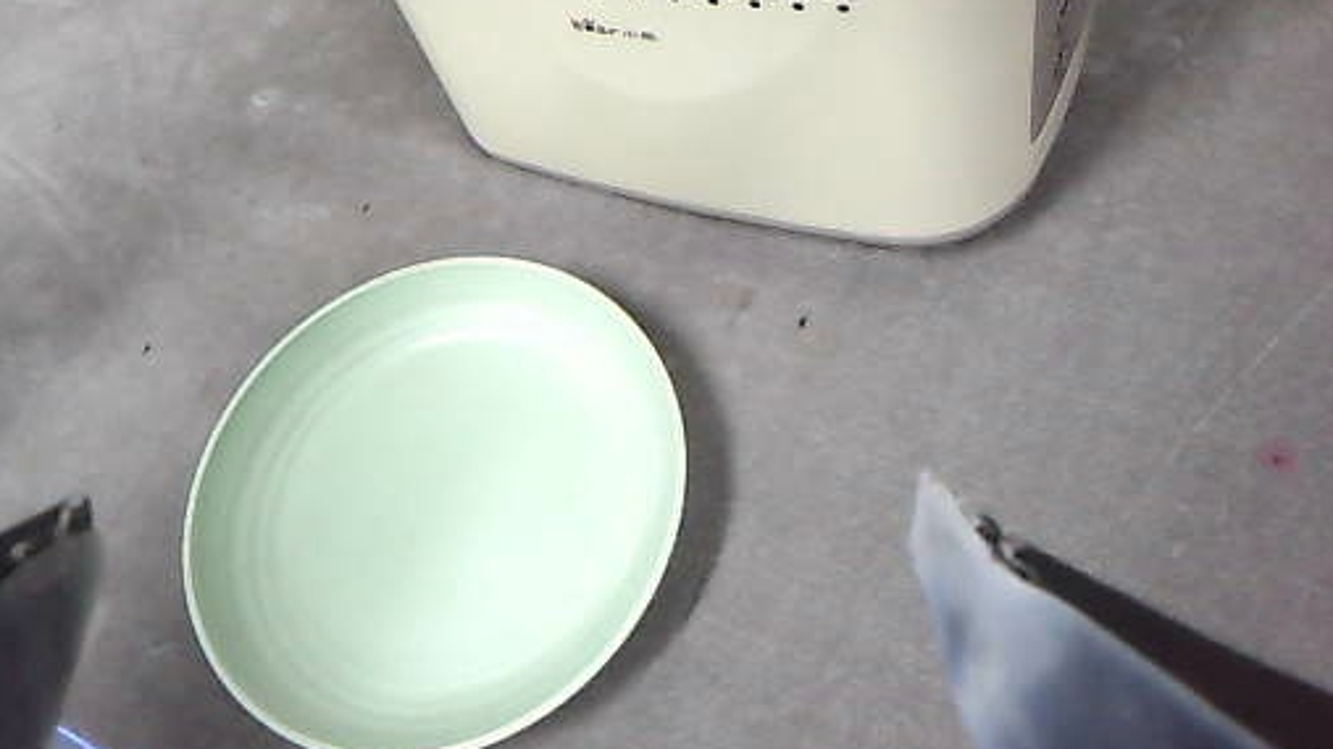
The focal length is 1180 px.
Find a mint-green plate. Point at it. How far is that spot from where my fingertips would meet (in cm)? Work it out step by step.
Where the fingertips would meet: at (519, 529), depth ≈ 13.4 cm
Mint-green plate: at (432, 521), depth ≈ 45.5 cm
Ahead = object depth − fingertip depth = 45.5 − 13.4 = 32.1 cm
Right of the fingertips ≈ -3.4 cm
Down from the fingertips ≈ 5.9 cm
Straight-line distance = √(ahead² + right² + down²) = √(32.1² + (-3.4)² + 5.9²) = 32.8 cm
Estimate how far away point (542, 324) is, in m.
0.477
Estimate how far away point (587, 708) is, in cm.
40.5
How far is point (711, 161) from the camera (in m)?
0.443
